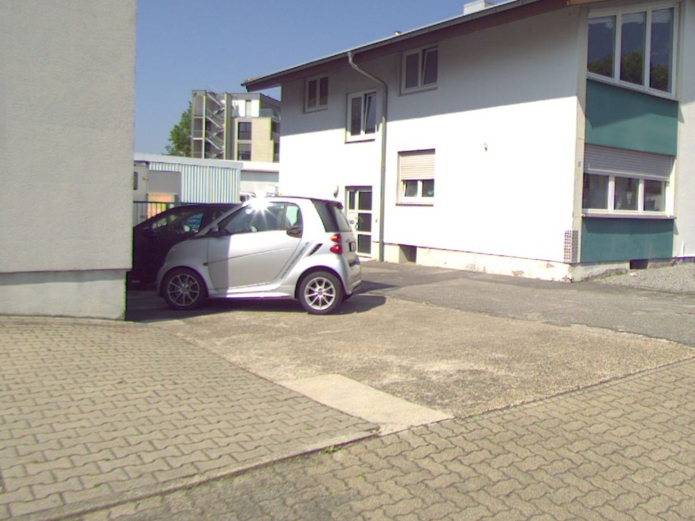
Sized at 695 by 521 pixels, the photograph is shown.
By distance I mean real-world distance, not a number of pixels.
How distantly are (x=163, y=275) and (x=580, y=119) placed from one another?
815 centimetres

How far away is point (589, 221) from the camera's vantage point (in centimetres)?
1247

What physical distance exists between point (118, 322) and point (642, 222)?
10.9 m

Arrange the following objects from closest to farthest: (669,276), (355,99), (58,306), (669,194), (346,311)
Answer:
(58,306)
(346,311)
(669,276)
(669,194)
(355,99)

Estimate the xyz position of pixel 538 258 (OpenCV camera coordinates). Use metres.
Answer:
(4.00, -0.03, 13.05)

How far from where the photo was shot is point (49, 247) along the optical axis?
24.5ft

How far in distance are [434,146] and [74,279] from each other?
33.4 feet

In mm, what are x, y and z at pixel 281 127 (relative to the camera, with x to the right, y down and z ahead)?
(-2221, -4440, 22646)

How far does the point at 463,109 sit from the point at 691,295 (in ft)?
22.3

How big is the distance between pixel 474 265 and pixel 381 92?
18.8 ft

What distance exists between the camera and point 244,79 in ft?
72.5

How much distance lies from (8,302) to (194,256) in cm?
226

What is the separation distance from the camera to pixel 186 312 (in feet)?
28.6

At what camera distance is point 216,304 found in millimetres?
9445

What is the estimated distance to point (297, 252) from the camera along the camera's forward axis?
886 cm

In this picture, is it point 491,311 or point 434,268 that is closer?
point 491,311

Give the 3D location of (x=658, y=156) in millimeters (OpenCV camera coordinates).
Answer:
(7159, -2280, 13862)

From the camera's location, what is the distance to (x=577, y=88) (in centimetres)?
1205

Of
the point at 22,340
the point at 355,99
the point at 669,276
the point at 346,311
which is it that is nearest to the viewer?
the point at 22,340

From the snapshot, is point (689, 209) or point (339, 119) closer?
point (689, 209)

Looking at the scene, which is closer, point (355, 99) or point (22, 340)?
point (22, 340)

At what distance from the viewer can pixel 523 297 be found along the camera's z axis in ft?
32.5

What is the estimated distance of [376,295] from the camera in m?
10.4
